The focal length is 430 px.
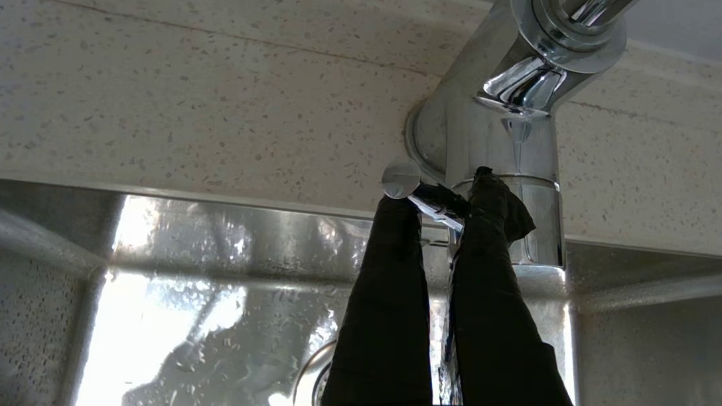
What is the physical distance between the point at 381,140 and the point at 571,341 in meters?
0.343

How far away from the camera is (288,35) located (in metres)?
0.229

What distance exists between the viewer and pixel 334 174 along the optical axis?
0.734ft

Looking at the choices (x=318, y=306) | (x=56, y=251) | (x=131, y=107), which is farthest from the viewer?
(x=318, y=306)

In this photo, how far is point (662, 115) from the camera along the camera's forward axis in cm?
26.0

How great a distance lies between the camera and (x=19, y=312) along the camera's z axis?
0.261 m

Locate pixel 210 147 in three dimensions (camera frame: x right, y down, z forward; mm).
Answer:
(-72, -27, 215)

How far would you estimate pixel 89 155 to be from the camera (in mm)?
204

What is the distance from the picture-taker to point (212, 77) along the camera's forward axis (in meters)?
0.221

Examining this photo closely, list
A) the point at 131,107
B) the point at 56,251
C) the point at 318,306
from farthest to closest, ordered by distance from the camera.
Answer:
the point at 318,306
the point at 56,251
the point at 131,107

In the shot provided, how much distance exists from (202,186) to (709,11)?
26.3 cm

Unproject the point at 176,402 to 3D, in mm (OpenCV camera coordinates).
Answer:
(-154, 167, 363)

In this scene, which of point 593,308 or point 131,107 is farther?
point 593,308

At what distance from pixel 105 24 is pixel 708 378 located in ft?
1.561

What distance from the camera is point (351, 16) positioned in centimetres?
21.9

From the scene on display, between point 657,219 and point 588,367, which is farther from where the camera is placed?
point 588,367

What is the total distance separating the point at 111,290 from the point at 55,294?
6.8 centimetres

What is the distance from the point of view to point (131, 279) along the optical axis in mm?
371

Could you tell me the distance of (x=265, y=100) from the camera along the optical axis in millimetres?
224

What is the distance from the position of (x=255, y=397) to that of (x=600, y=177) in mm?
324

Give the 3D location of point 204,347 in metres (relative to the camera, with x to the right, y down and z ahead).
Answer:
(-0.135, 0.126, 0.377)

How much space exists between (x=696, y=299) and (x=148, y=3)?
0.441m

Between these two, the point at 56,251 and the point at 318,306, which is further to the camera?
the point at 318,306
